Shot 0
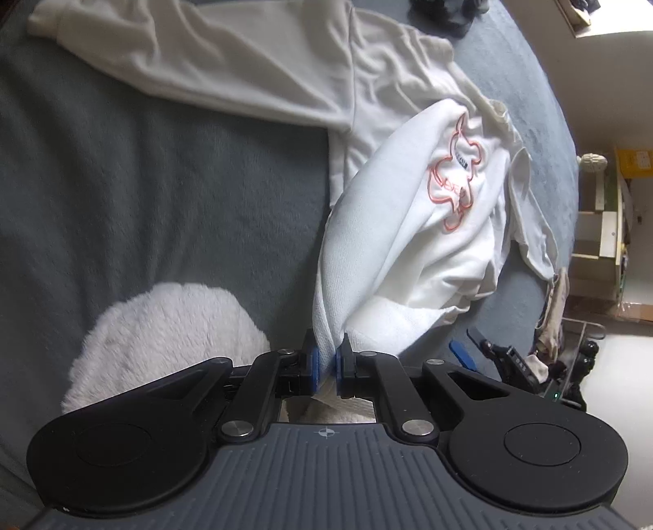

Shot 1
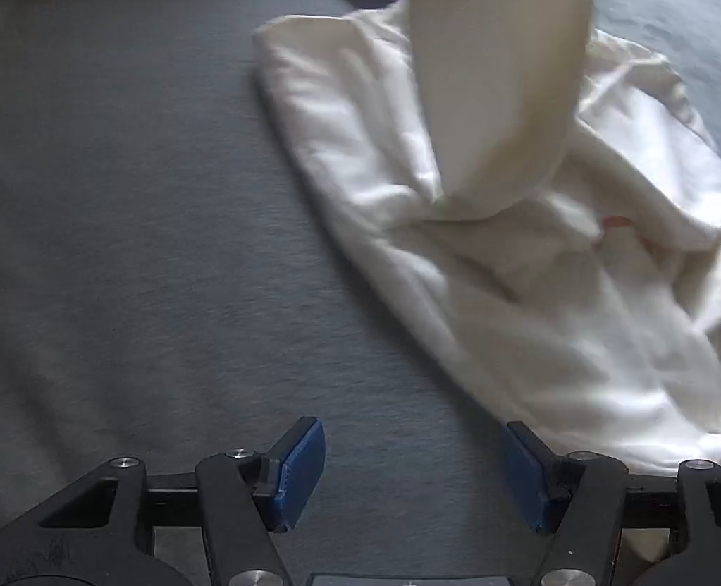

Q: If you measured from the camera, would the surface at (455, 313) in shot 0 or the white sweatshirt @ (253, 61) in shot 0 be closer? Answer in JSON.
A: {"answer": "white sweatshirt @ (253, 61) in shot 0"}
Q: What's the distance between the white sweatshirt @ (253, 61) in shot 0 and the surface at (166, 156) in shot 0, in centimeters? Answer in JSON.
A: {"answer_cm": 12.0}
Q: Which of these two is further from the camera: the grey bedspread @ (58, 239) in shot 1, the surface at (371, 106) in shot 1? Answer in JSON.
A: {"answer": "surface at (371, 106) in shot 1"}
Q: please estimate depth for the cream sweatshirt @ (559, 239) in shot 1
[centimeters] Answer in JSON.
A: {"answer_cm": 29.8}
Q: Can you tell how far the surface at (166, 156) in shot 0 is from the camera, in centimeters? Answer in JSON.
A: {"answer_cm": 22.3}
